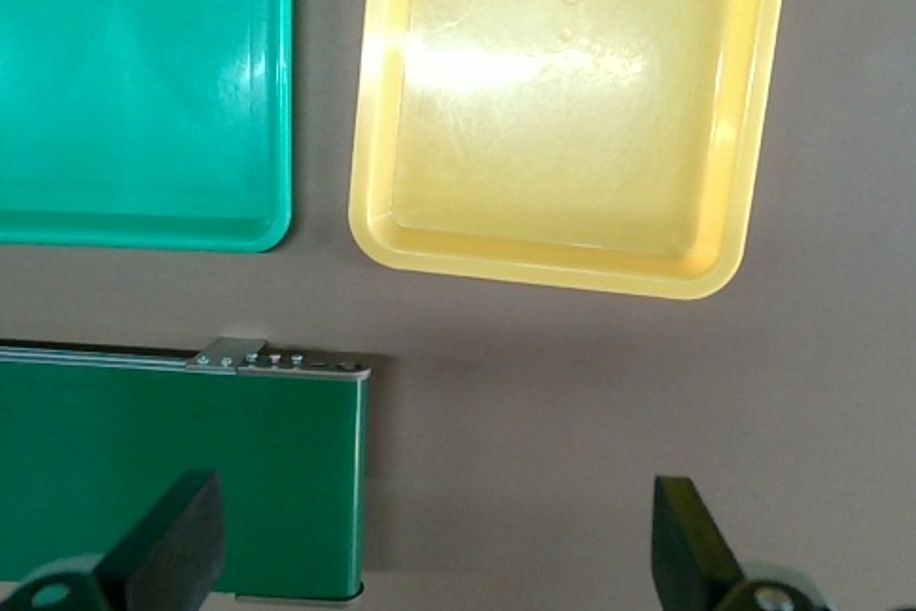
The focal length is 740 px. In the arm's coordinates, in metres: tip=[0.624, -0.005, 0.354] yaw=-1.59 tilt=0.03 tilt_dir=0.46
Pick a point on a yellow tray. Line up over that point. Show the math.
Yellow tray: at (574, 25)
Going straight down, the gripper lands at: (478, 269)
Offset right in the picture ≈ 0.067 m
Offset up in the picture ≈ 0.163 m
Picture right, in the arm's axes = (cos(yaw), sin(yaw)) = (cos(-1.59), sin(-1.59)) = (-0.019, -1.000)
Picture up, in the arm's axes = (-sin(yaw), cos(yaw)) = (1.000, -0.019)
Move = offset right * picture right + offset up * picture up = 0.067 * (-0.019, -1.000) + 0.163 * (1.000, -0.019) = (0.162, -0.070) m
New position = tip + move = (0.624, -0.005) + (0.162, -0.070) = (0.786, -0.075) m
Distance to move = sqrt(0.162^2 + (-0.070)^2) = 0.176 m
Lined up already (within 0.02 m)? 0.176 >= 0.02, so no
